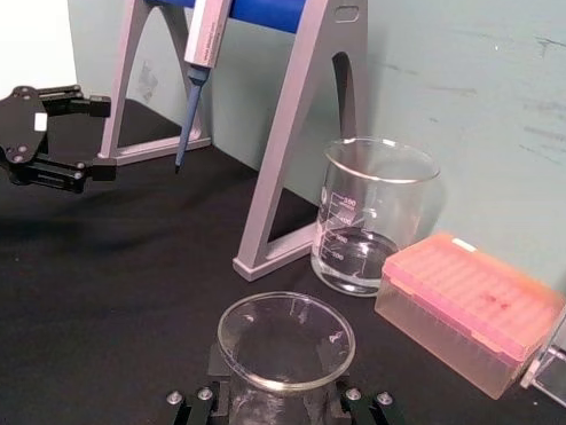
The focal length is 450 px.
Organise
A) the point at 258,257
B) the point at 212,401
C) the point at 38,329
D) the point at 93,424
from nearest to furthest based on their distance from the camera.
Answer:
1. the point at 212,401
2. the point at 93,424
3. the point at 38,329
4. the point at 258,257

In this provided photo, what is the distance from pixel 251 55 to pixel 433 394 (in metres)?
0.430

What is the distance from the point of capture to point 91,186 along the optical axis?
1.703 feet

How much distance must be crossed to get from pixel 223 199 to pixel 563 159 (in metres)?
0.333

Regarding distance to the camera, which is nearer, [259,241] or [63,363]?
[63,363]

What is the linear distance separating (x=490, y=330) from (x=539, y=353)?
4.0cm

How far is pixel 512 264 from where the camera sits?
0.389m

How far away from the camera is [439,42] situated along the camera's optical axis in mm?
385

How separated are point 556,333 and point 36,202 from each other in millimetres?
491

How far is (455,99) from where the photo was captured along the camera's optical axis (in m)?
0.388

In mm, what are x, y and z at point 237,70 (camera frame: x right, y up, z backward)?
(-60, 186, -589)

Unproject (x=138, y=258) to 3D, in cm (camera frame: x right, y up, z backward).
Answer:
(-13.5, -4.3, -41.1)

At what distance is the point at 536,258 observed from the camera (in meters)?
0.374

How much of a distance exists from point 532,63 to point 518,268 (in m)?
0.164

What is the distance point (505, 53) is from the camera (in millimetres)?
349

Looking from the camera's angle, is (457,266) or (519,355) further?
(457,266)

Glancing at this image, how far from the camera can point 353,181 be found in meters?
0.352

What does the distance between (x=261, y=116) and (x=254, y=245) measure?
23.9cm

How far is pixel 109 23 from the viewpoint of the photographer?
0.831m

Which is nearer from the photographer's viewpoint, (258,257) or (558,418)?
(558,418)

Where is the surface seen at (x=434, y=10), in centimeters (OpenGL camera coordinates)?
(12.5, 16.7, -38.0)

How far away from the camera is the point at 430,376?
33.3 cm

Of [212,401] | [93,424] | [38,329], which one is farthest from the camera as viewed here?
[38,329]
